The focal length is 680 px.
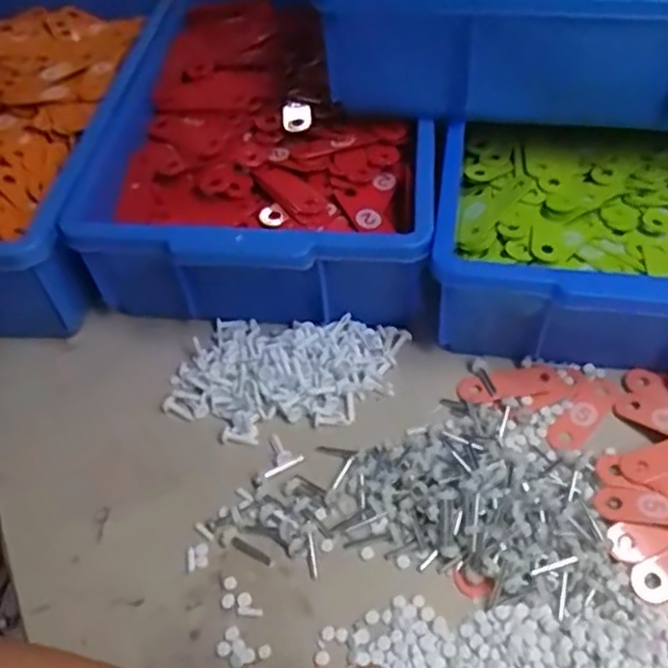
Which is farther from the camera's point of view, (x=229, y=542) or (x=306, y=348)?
(x=306, y=348)

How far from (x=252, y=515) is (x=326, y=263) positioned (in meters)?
0.164

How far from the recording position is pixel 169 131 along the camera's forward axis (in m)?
0.543

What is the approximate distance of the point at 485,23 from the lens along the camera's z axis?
0.436 m

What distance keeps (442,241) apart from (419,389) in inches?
4.22

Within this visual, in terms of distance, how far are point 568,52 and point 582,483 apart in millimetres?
284

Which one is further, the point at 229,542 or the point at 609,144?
the point at 609,144

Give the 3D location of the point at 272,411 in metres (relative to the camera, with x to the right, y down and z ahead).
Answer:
(-0.041, 0.052, 0.465)

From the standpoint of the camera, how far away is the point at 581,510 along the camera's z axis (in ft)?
1.284

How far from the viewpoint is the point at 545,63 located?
454mm

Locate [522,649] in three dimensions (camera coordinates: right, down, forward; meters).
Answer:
(0.101, 0.168, 0.355)

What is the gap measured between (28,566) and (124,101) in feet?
1.128

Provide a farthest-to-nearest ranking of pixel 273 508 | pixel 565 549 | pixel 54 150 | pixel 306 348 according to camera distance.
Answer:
pixel 54 150
pixel 306 348
pixel 273 508
pixel 565 549

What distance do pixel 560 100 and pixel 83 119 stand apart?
1.187ft

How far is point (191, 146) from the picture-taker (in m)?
0.527

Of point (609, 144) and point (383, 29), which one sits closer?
point (383, 29)

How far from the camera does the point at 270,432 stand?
0.458 m

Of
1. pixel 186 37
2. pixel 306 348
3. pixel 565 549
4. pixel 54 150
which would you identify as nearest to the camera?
pixel 565 549

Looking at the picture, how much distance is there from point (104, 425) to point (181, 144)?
219mm

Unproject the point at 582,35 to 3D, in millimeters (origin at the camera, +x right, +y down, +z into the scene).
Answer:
(164, -196, 436)

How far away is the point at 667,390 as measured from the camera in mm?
446

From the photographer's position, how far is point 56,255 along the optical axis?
18.03 inches

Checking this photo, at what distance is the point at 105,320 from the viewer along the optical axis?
52.5 cm
